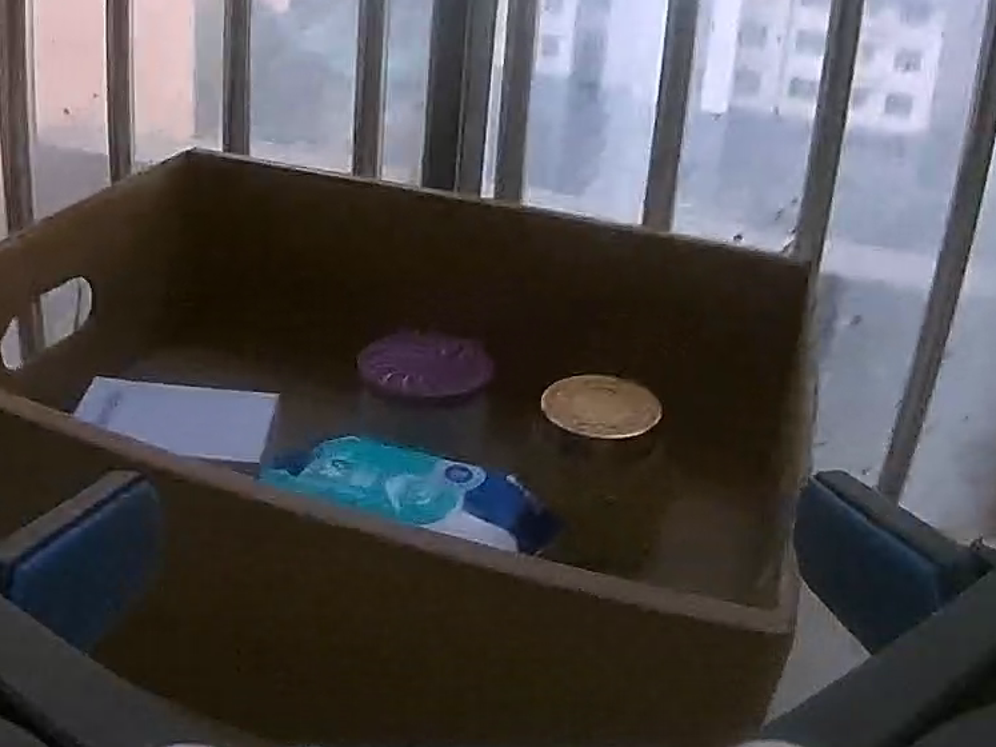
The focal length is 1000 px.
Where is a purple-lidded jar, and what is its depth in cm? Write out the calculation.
Location: (423, 367)
Edges: (360, 384), (486, 402)
Apparent size = sqrt((486 - 360)^2 + (402 - 384)^2) = 127 px
Real size ≈ 6.2 cm
Depth = focal length * real size / apparent size = 1000 * 6.2 / 127 = 48.8 cm
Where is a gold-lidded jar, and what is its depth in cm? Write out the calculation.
Location: (599, 407)
Edges: (534, 473), (653, 476)
Apparent size = sqrt((653 - 534)^2 + (476 - 473)^2) = 119 px
Real size ≈ 5.4 cm
Depth = focal length * real size / apparent size = 1000 * 5.4 / 119 = 45.4 cm
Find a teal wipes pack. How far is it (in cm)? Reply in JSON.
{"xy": [402, 479], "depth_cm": 39.1}
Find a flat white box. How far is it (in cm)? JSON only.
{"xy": [180, 411], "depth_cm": 46.1}
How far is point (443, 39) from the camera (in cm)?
79.5
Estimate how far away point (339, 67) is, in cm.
80.2
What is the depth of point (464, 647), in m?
0.27
